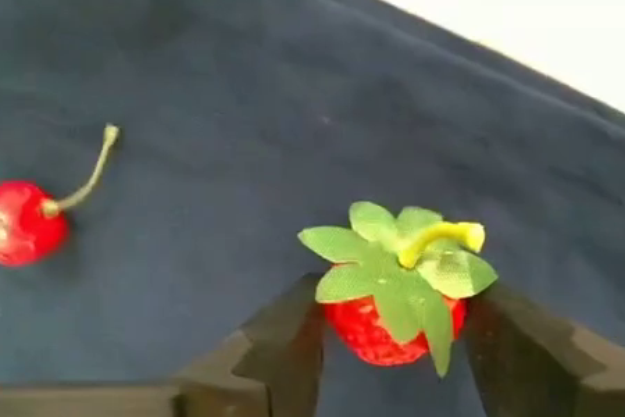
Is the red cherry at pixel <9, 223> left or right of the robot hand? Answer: left
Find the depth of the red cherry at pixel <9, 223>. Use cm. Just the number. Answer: 12.1
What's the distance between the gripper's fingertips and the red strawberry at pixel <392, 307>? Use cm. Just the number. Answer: 1.9
